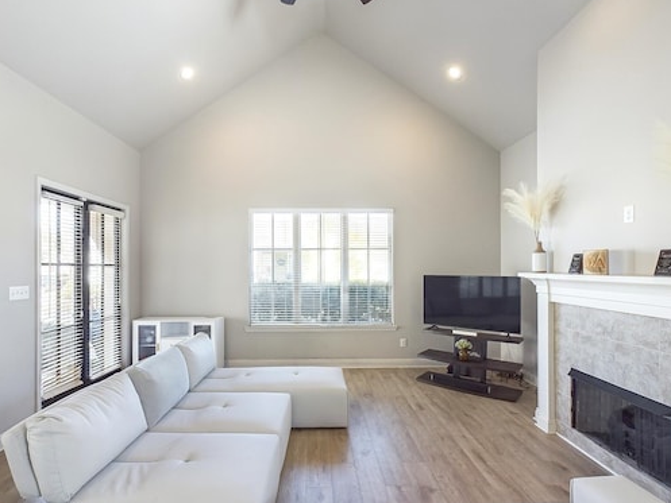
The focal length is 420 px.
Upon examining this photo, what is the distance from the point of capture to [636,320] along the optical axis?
286cm

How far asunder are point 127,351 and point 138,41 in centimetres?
371

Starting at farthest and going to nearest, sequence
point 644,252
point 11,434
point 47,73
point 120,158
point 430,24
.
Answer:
point 120,158 > point 430,24 > point 47,73 > point 644,252 > point 11,434

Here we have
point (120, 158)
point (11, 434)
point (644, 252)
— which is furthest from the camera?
point (120, 158)

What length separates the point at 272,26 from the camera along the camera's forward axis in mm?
4748

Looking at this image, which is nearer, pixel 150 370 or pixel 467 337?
pixel 150 370

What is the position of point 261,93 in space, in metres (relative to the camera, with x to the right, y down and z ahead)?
(-1.01, -2.15, 5.55)

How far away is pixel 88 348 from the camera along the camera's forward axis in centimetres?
455

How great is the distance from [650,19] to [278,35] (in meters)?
3.78

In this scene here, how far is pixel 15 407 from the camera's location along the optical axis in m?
3.39

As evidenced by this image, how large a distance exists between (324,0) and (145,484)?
193 inches

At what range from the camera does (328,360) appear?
5.72m

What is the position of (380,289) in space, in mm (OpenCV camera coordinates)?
(591, 493, 5760)

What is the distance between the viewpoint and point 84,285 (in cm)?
440

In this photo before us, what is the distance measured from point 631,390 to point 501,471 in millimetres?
1017

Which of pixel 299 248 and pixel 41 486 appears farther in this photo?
pixel 299 248

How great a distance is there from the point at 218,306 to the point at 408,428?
9.79 ft

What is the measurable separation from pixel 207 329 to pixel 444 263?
127 inches

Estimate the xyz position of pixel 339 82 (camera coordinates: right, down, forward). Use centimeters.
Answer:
(5, -230, 558)

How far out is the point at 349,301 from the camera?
18.9ft

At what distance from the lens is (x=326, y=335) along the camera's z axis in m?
5.72

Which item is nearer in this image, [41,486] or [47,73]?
[41,486]

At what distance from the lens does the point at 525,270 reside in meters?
5.14
